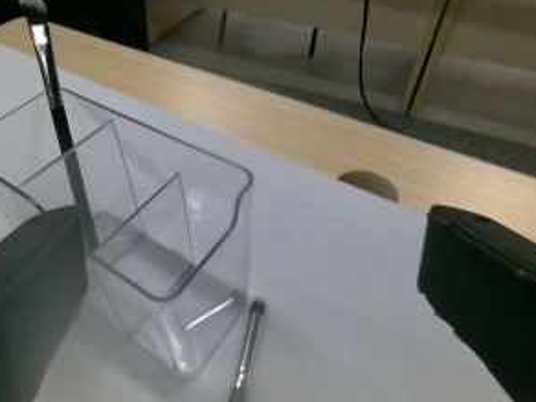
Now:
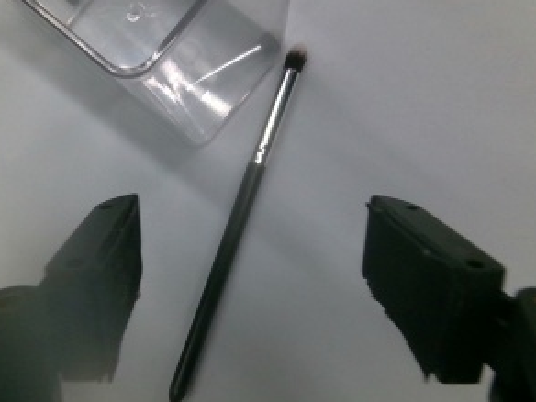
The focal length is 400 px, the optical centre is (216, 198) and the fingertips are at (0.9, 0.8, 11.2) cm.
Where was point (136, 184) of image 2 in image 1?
out of view
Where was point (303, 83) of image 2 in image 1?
[266, 323]
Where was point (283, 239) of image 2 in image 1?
out of view
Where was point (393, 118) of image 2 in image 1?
[336, 344]
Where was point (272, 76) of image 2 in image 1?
[242, 320]
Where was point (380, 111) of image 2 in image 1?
[326, 339]
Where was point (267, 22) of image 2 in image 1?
[235, 283]
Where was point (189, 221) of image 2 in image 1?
out of view
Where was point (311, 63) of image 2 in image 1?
[269, 308]
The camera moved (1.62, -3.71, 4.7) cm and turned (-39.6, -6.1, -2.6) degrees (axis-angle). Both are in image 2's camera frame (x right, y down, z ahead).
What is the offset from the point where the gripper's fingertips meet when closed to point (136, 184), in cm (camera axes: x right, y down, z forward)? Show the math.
Match in image 1: out of view, so can't triangulate
Depth ≈ 17.1 cm
Right of the camera = (x - centre x) * depth / focal length = (136 - 216) * 17.1 / 400 = -3.4 cm
Down from the camera = (y - centre y) * depth / focal length = (184 - 198) * 17.1 / 400 = -0.6 cm
Offset = (right, down, depth) - fingertips = (-3.4, -0.6, 17.1) - (0.9, 0.8, 11.2) = (-4.3, -1.4, 5.9) cm
Would the fingertips close on that exact spot? no
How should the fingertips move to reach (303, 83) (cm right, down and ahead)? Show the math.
Match in image 1: (266, 323)
Lens distortion: small
Corrected for the turn = (266, 323) rotated by (39.6, 6.1, 2.6) degrees = (315, 37)
Shift in y = 37 - 83 = -46 px
Pixels from centre = 37 - 198 = -161 px
Depth = (focal length * move down - pixels from centre * move ahead) / shift = (400 * (-3.71) - (-161) * 4.7) / (-46) = (-1484 - (-756.7)) / (-46) = -727.3 / (-46) = 15.8 cm
Right of the camera = (x - centre x) * depth / focal length = (303 - 216) * 15.8 / 400 = 3.4 cm
Down from the camera = (y - centre y) * depth / focal length = (83 - 198) * 15.8 / 400 = -4.5 cm
Offset = (right, down, depth) - fingertips = (3.4, -4.5, 15.8) - (0.9, 0.8, 11.2) = (2.5, -5.3, 4.6) cm
Would the fingertips close on that exact spot? no
